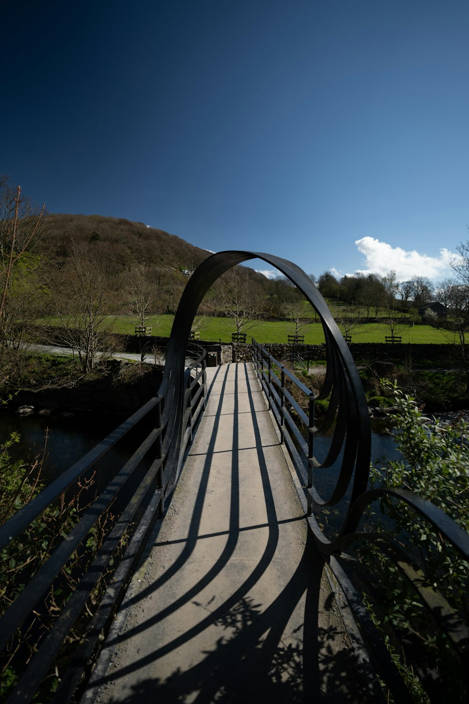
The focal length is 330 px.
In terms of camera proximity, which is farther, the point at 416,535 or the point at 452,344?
the point at 452,344

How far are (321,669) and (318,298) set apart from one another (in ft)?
5.98

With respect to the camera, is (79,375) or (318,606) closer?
(318,606)

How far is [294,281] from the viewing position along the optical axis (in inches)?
80.9

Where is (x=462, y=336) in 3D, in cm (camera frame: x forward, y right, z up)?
(1872, 1288, 89)

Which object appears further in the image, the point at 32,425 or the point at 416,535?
the point at 32,425

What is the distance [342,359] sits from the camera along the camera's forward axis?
162 centimetres

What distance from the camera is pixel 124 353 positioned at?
74.9 feet

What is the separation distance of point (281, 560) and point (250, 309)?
26.6 metres

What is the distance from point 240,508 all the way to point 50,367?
54.8 ft

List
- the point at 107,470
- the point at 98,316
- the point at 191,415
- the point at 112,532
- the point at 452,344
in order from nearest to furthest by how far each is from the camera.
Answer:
the point at 112,532, the point at 191,415, the point at 107,470, the point at 98,316, the point at 452,344

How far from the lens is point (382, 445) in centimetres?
1162

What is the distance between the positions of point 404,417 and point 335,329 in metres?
1.19

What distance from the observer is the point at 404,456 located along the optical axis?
2.54m

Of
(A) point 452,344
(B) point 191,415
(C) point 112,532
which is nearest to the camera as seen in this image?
(C) point 112,532

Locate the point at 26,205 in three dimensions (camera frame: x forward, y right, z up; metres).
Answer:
(5.83, -3.67, 2.57)

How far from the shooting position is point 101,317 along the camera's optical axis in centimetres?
1852

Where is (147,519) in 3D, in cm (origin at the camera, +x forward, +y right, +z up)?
(219, -57, -111)

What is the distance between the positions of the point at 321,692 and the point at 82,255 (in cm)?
2632

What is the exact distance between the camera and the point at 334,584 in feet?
6.43

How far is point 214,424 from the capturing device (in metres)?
5.03

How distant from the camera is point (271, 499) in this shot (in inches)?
116

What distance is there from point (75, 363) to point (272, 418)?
14.7 m
